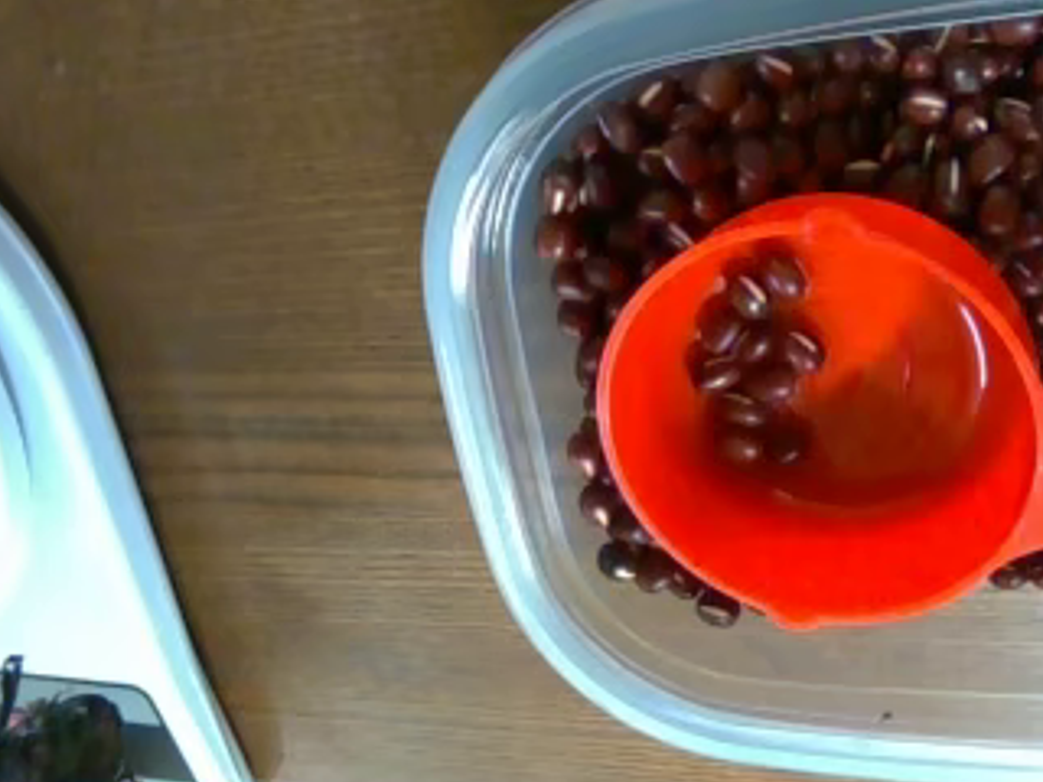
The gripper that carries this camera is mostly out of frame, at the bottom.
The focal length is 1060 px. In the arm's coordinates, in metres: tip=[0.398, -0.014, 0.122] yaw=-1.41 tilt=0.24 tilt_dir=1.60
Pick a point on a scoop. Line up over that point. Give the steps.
Scoop: pixel (956, 477)
Spot straight below the gripper: (768, 416)
Offset right in the picture ~ 0.028 m
Offset up in the picture ~ -0.003 m
Picture right, in the arm's axes = (cos(yaw), sin(yaw)) = (cos(-1.41), sin(-1.41)) = (0.160, -0.987)
Picture up, in the arm's axes = (-sin(yaw), cos(yaw)) = (0.987, 0.160)
Move = offset right * picture right + offset up * picture up = 0.028 * (0.160, -0.987) + (-0.003) * (0.987, 0.160) = (0.002, -0.028) m
Goal = tip + move = (0.398, -0.014) + (0.002, -0.028) = (0.400, -0.042) m
Distance to move = sqrt(0.002**2 + (-0.028)**2) = 0.028 m
Lined up already (within 0.02 m)? 0.028 >= 0.02, so no
